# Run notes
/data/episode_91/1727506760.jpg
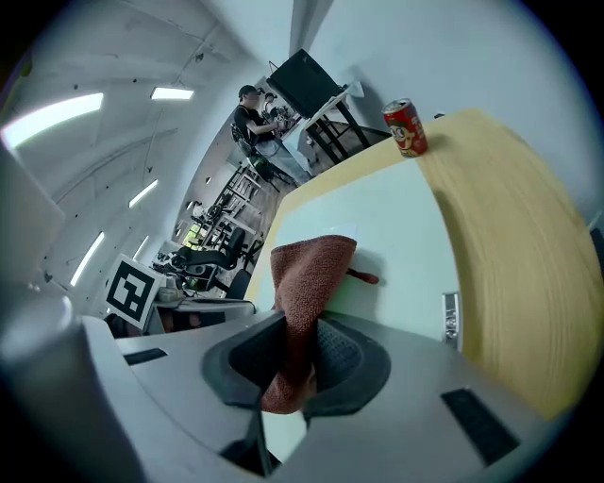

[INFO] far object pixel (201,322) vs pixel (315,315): Pixel (201,322)
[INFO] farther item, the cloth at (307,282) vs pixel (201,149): Pixel (201,149)
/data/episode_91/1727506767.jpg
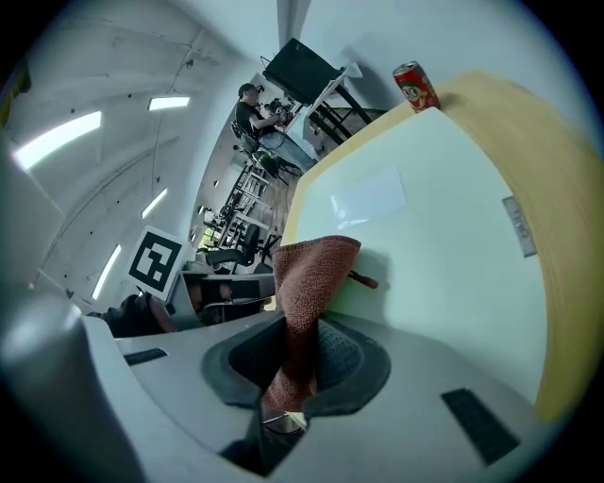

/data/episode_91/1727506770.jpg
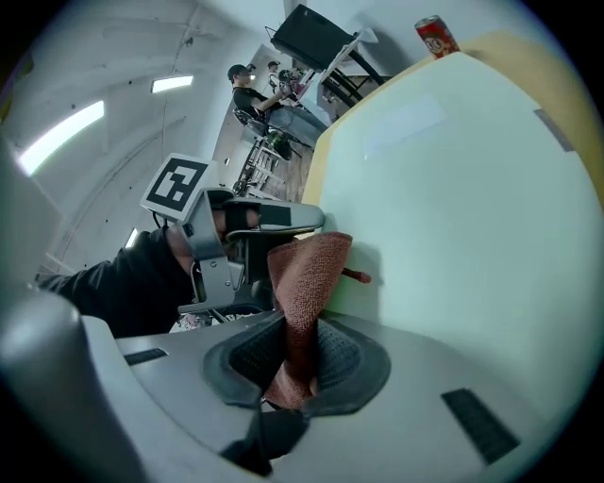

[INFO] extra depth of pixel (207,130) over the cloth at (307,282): 321.5 centimetres
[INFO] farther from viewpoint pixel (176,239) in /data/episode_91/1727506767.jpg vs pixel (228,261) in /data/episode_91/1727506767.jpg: Pixel (228,261) in /data/episode_91/1727506767.jpg
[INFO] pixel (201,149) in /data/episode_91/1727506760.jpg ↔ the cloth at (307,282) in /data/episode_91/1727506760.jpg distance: 540.4 centimetres
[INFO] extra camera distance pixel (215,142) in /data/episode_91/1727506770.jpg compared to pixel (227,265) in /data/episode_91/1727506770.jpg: 360.1 centimetres
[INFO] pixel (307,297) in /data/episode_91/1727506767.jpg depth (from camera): 9.2 centimetres
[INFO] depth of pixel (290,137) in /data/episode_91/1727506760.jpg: 120.6 centimetres
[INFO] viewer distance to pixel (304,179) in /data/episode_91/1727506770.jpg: 230.8 centimetres
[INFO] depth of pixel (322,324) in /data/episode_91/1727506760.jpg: 8.2 centimetres
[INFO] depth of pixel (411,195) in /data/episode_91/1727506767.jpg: 9.8 centimetres
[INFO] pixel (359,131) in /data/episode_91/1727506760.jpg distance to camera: 129.7 centimetres
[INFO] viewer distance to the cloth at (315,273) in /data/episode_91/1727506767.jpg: 9.7 centimetres
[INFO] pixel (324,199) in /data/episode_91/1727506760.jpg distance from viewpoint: 19.9 centimetres
